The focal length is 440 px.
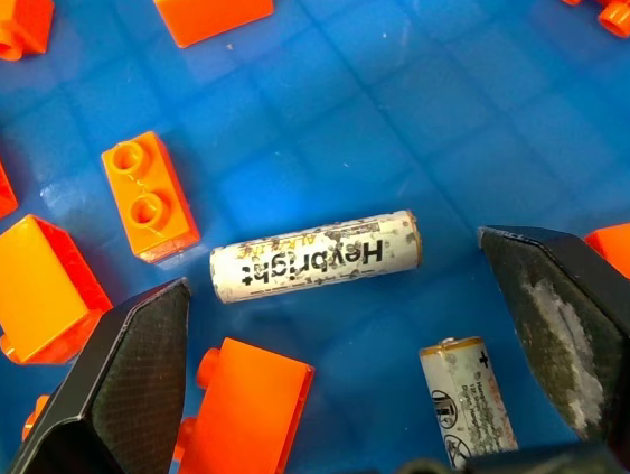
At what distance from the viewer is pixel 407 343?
102 millimetres

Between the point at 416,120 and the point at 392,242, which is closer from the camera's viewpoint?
the point at 392,242

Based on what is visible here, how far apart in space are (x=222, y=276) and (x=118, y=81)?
0.072 m

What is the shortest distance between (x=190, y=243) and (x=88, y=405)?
0.182 ft

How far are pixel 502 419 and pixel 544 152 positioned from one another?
0.065 m

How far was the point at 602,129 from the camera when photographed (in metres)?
0.114

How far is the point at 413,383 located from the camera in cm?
10.0

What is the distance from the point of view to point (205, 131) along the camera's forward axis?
121 millimetres

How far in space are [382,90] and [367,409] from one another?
8.3 cm

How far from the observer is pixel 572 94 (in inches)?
4.65

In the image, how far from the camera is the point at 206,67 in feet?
0.418

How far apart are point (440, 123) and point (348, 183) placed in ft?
0.096

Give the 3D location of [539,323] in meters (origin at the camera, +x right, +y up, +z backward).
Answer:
(0.040, -0.015, -0.080)

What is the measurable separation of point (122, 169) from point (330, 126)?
0.055 metres

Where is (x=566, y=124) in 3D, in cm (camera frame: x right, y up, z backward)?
(6.4, 2.8, -11.5)

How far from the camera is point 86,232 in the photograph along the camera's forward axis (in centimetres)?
11.3

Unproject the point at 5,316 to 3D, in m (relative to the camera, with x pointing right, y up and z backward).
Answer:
(-0.068, -0.017, -0.092)

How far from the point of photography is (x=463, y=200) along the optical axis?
112 mm

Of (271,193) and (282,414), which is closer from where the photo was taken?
(282,414)

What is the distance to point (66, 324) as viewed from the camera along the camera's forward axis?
9.1cm
